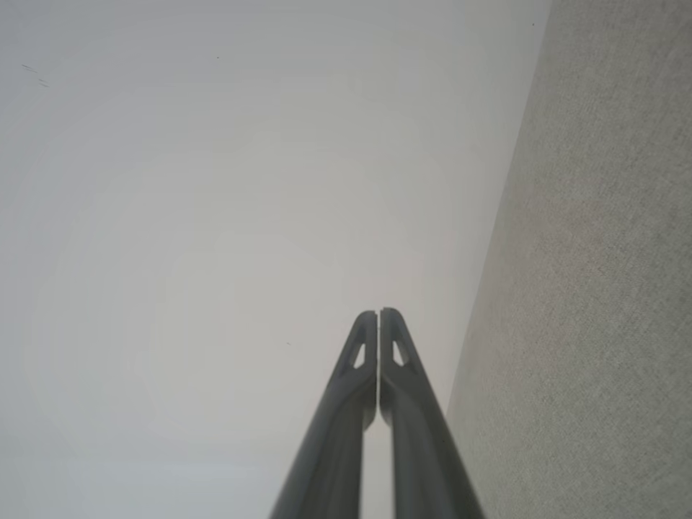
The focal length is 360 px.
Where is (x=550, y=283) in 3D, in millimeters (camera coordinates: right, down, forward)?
(155, 18, 258)

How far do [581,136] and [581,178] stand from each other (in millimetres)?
29

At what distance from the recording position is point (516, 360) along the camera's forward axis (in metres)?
0.32

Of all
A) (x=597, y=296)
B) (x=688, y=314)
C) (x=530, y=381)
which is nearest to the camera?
(x=688, y=314)

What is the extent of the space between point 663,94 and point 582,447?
8.21 inches

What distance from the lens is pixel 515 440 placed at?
0.31 m

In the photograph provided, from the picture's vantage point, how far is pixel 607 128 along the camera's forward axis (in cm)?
19.7

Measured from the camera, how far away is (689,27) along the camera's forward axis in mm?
140

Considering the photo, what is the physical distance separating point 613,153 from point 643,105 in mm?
30

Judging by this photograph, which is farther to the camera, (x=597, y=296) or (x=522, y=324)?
(x=522, y=324)

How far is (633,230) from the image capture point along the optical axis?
0.17 metres

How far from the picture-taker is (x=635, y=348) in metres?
0.17

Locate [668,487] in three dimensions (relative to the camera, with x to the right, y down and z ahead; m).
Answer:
(0.150, 0.107, 0.148)

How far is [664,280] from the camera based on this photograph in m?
0.15

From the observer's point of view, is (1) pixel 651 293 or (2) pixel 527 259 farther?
(2) pixel 527 259

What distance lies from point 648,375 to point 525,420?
0.503ft

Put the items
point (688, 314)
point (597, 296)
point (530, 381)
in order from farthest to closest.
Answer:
point (530, 381) > point (597, 296) > point (688, 314)

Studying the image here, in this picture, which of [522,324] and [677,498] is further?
[522,324]

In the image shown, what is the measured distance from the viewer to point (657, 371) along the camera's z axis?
15.6 cm

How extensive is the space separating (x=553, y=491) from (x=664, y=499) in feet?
0.36

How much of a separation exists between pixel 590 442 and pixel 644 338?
0.08 m

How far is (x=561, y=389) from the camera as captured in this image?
237 mm

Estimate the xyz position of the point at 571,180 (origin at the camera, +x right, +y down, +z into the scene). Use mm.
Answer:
(157, -55, 234)
